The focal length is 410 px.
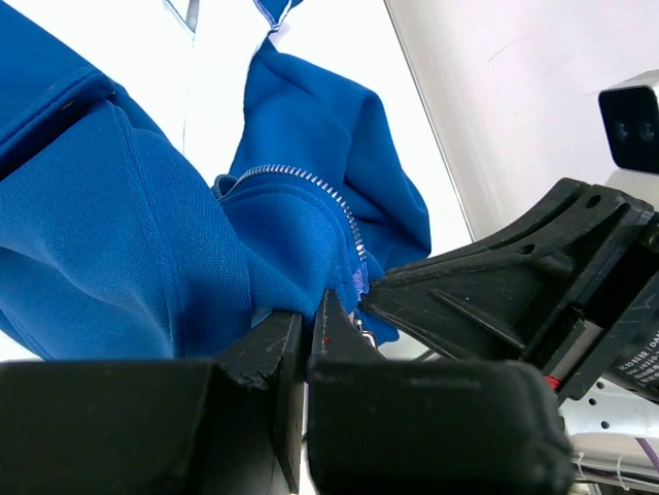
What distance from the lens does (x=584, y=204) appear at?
0.566 ft

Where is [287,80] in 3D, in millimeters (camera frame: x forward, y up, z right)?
(428, 181, -44)

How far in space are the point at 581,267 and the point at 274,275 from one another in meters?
0.132

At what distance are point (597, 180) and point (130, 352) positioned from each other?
654 millimetres

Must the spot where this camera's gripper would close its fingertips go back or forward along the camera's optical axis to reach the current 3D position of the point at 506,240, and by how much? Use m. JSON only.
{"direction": "forward", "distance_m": 0.038}

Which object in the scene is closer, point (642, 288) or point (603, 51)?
point (642, 288)

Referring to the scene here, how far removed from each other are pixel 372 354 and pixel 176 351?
58 millimetres

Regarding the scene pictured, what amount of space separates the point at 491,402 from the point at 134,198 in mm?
106

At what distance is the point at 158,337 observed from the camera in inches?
4.73

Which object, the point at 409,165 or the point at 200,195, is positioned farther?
the point at 409,165

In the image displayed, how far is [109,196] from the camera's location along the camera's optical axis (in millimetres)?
111

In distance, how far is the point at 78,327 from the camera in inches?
5.29

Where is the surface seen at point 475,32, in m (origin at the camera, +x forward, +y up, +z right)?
(0.662, 0.361, 0.241)

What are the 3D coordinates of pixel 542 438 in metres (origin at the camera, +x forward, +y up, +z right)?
(0.030, -0.014, 0.016)

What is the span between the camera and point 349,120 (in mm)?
422

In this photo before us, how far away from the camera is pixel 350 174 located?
443 millimetres

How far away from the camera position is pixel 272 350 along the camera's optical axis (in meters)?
0.087

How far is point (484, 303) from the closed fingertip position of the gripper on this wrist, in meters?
0.087

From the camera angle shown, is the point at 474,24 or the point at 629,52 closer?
the point at 629,52

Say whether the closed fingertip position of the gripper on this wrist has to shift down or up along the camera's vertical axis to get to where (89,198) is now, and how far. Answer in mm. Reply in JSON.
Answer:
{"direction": "up", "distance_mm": 31}

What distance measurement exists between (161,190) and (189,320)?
0.037 metres

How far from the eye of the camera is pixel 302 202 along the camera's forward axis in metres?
0.142

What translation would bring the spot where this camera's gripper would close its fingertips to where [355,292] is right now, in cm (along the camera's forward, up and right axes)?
(1.2, 0.0, 1.6)

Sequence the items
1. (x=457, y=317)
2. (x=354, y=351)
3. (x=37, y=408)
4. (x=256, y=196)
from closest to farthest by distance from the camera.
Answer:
(x=37, y=408)
(x=354, y=351)
(x=256, y=196)
(x=457, y=317)

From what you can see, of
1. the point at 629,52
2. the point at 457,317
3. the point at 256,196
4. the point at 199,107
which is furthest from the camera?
the point at 629,52

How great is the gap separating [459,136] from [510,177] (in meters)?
0.116

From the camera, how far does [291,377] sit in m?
0.076
